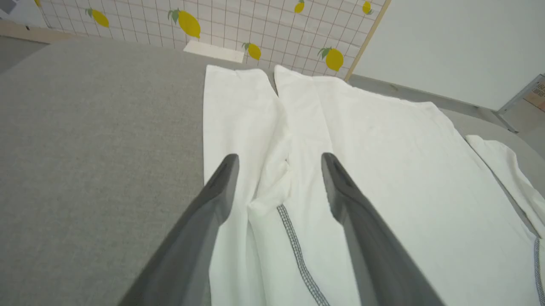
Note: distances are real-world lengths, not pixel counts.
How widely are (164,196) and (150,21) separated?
86.1 centimetres

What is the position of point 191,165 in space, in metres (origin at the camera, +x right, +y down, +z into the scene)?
(-0.084, 0.021, 0.215)

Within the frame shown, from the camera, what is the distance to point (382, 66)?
3.614ft

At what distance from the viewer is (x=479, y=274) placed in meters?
0.214

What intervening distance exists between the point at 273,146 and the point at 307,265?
5.07 inches

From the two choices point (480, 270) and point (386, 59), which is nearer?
point (480, 270)

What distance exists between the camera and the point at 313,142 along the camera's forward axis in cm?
27.7

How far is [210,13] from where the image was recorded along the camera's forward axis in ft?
2.468

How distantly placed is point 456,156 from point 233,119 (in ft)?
1.214

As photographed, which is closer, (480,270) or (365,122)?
(480,270)

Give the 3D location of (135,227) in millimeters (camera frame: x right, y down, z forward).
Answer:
(-114, 68, 169)

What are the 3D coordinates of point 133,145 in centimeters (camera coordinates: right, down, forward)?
(-14.7, -0.1, 21.7)

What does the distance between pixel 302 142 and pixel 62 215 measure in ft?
0.811

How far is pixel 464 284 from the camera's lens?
0.204m

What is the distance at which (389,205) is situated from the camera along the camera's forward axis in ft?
0.790

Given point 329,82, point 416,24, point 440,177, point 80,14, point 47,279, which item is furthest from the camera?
point 416,24

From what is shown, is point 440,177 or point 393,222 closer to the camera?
point 393,222

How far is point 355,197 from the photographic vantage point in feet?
0.266

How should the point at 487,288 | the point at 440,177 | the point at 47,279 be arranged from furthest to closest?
the point at 440,177 > the point at 487,288 > the point at 47,279

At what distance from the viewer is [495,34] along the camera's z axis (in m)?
0.951

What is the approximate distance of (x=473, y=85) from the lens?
117.4cm

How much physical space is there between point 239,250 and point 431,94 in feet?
5.013

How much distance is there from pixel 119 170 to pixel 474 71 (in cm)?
162.5
